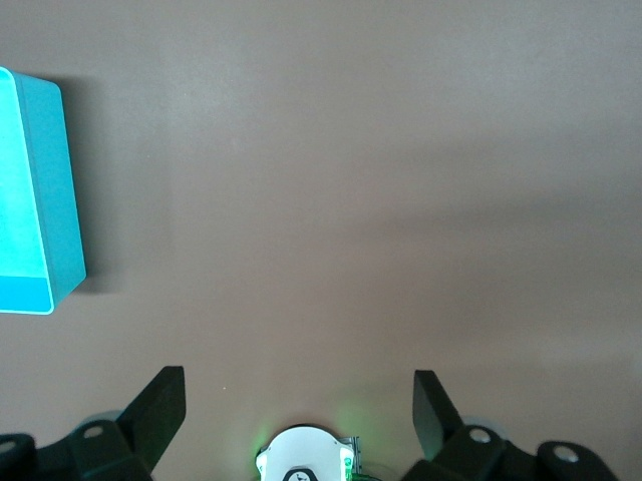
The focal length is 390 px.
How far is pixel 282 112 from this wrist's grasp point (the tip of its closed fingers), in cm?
47.5

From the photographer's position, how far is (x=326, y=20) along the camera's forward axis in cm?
52.7

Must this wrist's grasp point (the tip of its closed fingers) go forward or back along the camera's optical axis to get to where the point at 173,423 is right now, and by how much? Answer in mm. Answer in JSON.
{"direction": "back", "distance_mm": 23}

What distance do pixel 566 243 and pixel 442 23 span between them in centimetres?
39.4

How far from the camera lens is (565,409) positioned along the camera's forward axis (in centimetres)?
73.2

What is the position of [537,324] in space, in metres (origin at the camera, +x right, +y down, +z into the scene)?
(0.373, 0.139, 0.675)

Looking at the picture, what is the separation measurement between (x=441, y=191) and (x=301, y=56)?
287 millimetres

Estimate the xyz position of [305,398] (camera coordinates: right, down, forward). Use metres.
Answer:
(-0.035, 0.284, 0.716)

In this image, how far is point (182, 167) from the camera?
1.918ft

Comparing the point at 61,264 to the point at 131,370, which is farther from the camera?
the point at 131,370

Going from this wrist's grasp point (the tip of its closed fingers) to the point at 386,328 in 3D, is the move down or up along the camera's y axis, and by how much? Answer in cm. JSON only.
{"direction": "down", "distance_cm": 8.2}

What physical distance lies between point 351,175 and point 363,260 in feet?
0.454

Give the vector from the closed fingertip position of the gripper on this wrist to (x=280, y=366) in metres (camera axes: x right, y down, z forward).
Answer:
(-0.068, 0.155, 0.529)

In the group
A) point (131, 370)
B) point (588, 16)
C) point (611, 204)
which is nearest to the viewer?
point (588, 16)

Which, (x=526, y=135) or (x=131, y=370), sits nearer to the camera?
(x=526, y=135)

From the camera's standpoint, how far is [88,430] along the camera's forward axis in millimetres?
106

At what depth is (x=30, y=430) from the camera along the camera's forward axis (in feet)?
2.393

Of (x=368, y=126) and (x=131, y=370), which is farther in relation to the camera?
(x=131, y=370)

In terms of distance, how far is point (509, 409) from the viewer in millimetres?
731

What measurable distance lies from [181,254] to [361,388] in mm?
398

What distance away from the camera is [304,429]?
28.60 inches

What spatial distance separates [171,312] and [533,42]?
0.691 m

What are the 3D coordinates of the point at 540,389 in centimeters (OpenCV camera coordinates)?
(40.2, 27.0, 71.8)

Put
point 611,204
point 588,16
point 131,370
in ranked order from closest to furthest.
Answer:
point 588,16
point 611,204
point 131,370

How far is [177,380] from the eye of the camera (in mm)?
144

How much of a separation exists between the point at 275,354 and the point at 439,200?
38.2 cm

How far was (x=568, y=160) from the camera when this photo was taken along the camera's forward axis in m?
0.590
